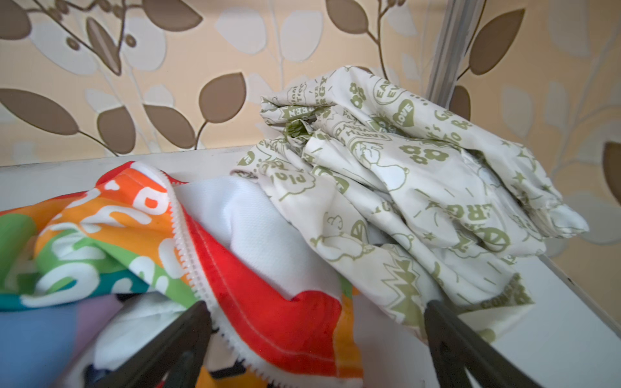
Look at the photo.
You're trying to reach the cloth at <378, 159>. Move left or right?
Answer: Right for the cloth at <378, 159>.
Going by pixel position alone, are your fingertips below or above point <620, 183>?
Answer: The fingertips appear below point <620, 183> in the photo.
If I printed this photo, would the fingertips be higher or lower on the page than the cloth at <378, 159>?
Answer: The fingertips are lower in the photo.
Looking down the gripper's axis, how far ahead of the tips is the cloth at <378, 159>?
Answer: Roughly 9.6 cm ahead of the tips.
